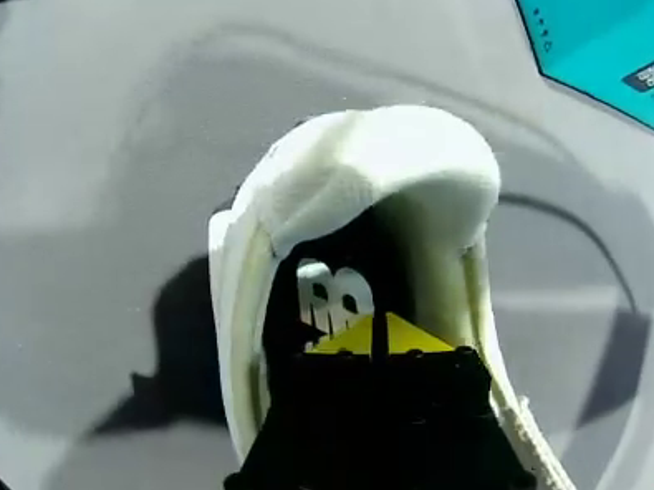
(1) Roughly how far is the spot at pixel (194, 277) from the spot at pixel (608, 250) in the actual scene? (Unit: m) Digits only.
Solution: 0.316
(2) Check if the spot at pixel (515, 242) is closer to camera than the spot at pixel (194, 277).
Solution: No.
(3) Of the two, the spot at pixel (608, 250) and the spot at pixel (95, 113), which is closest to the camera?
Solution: spot at pixel (95, 113)
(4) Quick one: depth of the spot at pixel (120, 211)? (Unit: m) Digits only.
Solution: 0.148
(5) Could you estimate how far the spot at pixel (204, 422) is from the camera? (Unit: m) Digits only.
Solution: 0.150
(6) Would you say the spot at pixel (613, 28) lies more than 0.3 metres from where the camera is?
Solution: No.
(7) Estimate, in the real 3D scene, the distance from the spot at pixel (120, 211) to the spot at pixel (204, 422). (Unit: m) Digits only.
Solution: 0.108
